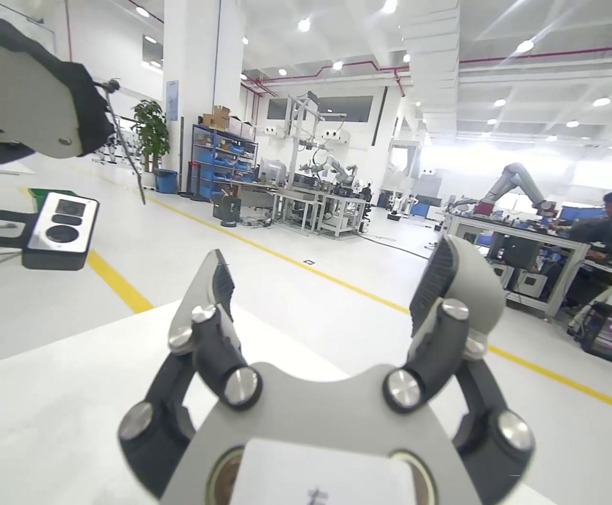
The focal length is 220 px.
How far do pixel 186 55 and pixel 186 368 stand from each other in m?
5.230

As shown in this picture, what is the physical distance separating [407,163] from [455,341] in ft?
24.501

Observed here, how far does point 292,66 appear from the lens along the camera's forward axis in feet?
20.785

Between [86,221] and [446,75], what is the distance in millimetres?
6430

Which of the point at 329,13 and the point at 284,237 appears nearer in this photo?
the point at 284,237

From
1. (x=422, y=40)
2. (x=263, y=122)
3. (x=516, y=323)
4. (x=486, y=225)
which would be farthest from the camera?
(x=263, y=122)

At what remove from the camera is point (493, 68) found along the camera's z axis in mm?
4768

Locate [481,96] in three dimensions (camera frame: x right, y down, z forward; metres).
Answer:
(4.109, -3.654, 5.589)

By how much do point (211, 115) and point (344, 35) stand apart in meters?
3.468

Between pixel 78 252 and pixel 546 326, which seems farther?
pixel 546 326

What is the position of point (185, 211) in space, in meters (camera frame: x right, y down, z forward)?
(-2.399, -0.436, 3.665)

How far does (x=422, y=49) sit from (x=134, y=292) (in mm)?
5878

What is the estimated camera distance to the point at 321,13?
4332mm

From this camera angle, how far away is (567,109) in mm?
4902

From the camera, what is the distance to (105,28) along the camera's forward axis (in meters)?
4.884

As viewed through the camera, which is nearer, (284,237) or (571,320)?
(571,320)

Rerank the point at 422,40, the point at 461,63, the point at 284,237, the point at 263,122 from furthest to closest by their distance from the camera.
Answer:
the point at 263,122, the point at 461,63, the point at 422,40, the point at 284,237

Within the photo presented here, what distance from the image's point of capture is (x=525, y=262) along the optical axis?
8.341ft

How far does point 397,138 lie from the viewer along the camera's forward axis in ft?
21.965

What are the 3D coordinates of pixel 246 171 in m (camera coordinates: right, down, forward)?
(-1.601, -1.344, 4.396)

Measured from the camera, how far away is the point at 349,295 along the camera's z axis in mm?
2093

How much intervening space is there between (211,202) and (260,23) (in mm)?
4273

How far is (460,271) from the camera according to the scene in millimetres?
74
